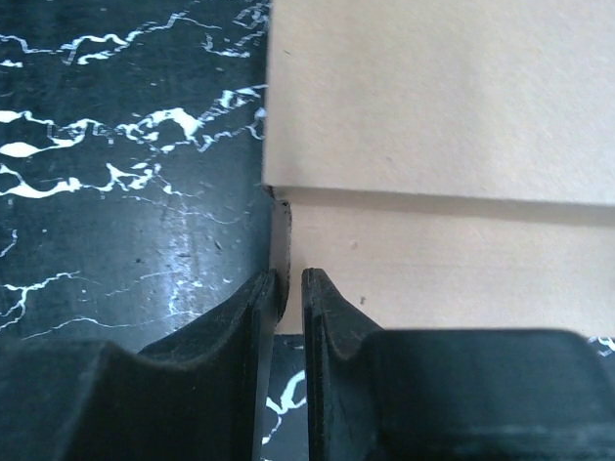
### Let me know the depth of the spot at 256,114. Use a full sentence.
From the lens, the spot at 256,114 is about 174 mm away.

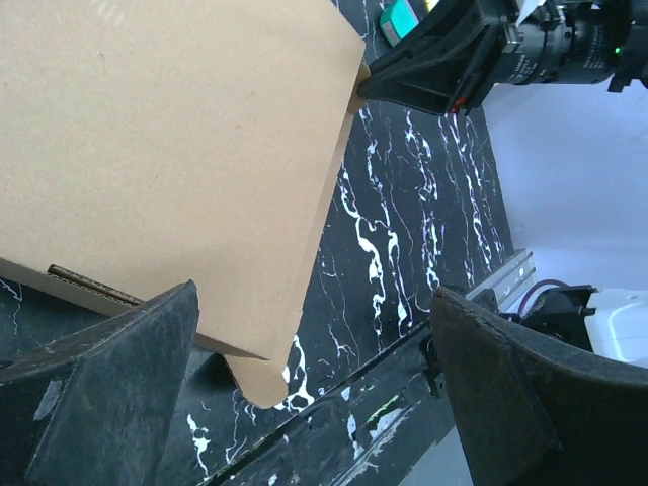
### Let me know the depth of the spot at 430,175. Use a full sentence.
From the lens, the spot at 430,175 is about 497 mm away.

